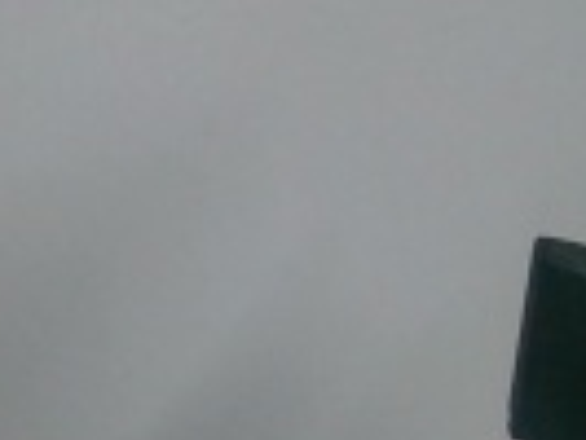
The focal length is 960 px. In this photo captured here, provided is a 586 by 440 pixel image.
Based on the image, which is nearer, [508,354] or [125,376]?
[125,376]

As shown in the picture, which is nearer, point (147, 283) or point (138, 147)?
point (147, 283)

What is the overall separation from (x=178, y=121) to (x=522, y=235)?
8.5 centimetres

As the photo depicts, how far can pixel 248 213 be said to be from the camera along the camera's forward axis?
0.728 feet

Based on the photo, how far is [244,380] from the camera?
19.8cm

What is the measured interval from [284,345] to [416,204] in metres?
0.05

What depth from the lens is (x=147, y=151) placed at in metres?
0.23

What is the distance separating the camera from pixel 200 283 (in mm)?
209

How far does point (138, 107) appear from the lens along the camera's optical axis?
23.4 cm

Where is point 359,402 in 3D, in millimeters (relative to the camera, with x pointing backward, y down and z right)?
(-200, 38, 13)

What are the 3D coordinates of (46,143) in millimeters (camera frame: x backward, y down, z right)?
(-223, -18, -59)

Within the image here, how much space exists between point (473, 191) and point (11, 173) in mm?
110

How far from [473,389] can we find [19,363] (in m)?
0.10

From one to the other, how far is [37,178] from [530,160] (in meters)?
0.12

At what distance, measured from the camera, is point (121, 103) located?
234mm

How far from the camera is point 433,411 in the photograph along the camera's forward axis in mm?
203

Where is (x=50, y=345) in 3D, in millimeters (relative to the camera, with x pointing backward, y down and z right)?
(-194, 26, -51)

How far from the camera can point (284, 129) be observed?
23.8 cm

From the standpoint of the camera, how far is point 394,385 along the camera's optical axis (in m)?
0.20

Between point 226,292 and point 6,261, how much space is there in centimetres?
4.9
